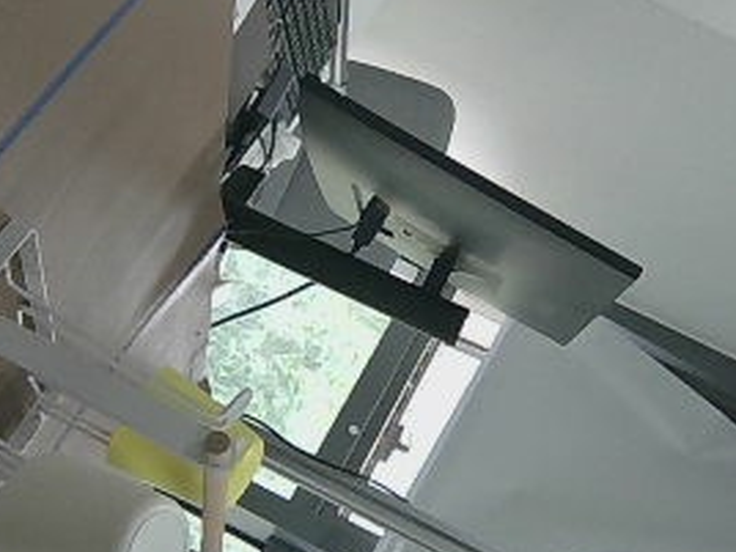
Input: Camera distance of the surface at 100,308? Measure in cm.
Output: Roughly 93 cm.
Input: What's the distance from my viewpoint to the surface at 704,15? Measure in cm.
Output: Roughly 233 cm.
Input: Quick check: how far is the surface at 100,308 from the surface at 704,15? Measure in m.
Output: Roughly 1.70 m.
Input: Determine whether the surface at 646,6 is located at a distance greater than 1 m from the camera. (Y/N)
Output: Y.
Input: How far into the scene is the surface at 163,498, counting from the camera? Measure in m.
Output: Roughly 0.65 m.
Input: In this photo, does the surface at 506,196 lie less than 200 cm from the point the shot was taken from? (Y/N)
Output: Y.
